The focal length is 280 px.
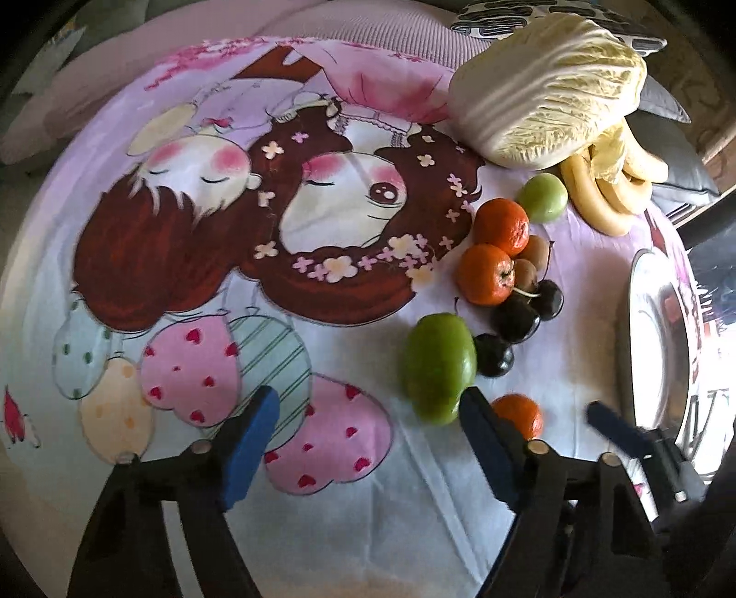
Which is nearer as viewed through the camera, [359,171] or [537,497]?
[537,497]

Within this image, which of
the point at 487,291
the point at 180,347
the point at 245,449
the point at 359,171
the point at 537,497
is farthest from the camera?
the point at 359,171

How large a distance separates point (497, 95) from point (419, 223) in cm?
11.4

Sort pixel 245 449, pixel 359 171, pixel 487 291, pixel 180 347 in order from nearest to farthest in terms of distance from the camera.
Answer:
pixel 245 449, pixel 180 347, pixel 487 291, pixel 359 171

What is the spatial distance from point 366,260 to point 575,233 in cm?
20.3

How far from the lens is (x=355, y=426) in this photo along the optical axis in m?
0.135

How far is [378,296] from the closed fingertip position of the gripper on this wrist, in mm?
52

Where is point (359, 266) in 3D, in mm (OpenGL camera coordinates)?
(-4, 29, -158)

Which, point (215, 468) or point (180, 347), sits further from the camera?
point (180, 347)

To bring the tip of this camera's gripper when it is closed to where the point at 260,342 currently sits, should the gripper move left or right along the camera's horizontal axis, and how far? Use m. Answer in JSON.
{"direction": "left", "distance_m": 0.054}

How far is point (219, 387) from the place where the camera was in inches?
5.02

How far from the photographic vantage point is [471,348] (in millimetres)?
129

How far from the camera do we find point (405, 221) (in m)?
0.171

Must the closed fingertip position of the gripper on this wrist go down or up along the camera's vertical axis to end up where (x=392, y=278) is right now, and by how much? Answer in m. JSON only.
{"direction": "up", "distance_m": 0.057}

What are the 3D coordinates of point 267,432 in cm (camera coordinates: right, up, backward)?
(-3.8, -4.4, -9.6)

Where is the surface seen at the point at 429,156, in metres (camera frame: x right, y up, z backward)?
(0.048, 0.122, -0.186)

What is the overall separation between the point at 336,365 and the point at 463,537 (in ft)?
0.440

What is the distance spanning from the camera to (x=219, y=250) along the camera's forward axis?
0.474ft

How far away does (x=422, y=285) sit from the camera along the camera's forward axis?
0.531ft

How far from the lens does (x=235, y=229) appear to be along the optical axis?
5.89 inches

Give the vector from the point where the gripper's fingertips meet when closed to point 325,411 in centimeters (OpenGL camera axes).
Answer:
(-2.0, -1.2, -0.4)

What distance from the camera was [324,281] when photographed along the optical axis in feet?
0.499

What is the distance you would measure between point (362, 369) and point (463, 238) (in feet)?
0.356

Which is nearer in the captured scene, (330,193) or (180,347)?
(180,347)

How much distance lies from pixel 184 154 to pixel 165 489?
0.199m

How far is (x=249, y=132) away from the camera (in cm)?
15.9

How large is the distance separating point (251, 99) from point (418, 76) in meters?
0.187
